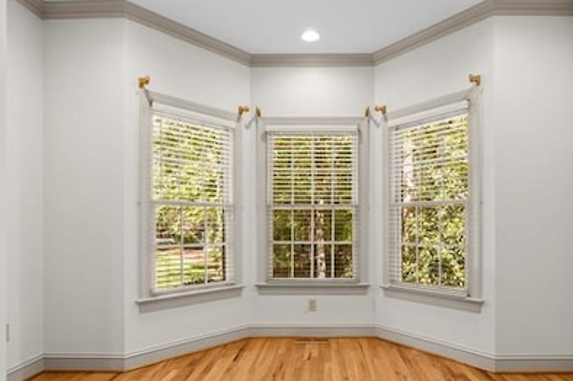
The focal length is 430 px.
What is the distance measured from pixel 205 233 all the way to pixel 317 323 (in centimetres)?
140

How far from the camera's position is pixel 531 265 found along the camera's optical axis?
10.2 ft

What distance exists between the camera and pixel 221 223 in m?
4.11

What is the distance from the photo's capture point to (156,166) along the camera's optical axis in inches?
146

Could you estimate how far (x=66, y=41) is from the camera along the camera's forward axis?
3.58 meters

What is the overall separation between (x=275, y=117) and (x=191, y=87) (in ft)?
2.76

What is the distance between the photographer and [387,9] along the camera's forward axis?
3.53 metres

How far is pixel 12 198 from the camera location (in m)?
3.17

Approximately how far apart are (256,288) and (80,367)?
5.31 ft

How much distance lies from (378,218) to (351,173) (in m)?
0.53

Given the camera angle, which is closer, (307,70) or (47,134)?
(47,134)

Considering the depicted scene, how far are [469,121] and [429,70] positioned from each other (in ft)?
2.09

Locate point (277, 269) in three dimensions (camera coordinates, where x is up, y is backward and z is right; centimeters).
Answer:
(-80, -426, -8)

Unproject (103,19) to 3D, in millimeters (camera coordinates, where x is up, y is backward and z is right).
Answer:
(1297, -3585, -1390)

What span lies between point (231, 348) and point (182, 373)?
0.69 meters

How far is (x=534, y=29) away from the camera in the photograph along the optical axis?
10.8 ft

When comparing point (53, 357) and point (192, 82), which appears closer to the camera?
point (53, 357)

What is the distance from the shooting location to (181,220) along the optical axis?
3.82 m

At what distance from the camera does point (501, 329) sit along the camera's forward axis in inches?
122

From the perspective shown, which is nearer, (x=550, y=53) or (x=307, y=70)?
(x=550, y=53)

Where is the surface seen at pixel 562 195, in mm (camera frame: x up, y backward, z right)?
(-42, -3145, 2104)
